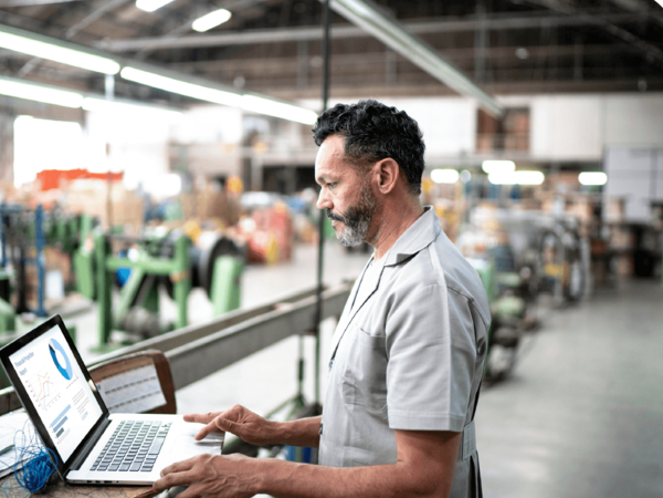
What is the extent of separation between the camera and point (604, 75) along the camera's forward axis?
1747 centimetres

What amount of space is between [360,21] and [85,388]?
2889mm

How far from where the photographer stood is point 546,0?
521 inches

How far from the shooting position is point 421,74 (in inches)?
777

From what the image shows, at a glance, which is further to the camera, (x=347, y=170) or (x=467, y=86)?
(x=467, y=86)

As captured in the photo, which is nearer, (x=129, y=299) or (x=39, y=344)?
(x=39, y=344)

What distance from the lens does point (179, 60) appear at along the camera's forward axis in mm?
19957

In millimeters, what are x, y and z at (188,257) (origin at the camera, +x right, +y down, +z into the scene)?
(-1459, 85, 6009)

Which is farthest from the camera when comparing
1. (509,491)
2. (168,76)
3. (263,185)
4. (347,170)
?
(263,185)

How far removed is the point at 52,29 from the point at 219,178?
9216 mm

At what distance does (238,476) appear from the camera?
4.03 feet

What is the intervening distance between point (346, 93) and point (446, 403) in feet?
62.3

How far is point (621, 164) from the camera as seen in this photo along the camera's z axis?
16.6 meters

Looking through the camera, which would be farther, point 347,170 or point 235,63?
point 235,63

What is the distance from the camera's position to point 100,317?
6173 mm

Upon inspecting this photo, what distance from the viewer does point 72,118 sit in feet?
59.9

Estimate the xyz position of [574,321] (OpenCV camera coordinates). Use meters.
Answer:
(3.52, 1.05, 8.54)

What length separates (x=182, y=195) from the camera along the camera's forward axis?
1411 cm

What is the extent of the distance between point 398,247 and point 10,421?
1.19 m

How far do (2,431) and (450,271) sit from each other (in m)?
1.25

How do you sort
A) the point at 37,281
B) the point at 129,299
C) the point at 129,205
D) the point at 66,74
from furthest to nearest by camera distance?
the point at 66,74, the point at 129,205, the point at 37,281, the point at 129,299

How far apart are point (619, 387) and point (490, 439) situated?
6.62 ft

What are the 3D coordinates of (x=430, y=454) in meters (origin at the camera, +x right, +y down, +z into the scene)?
(0.20, 0.41, 1.19)
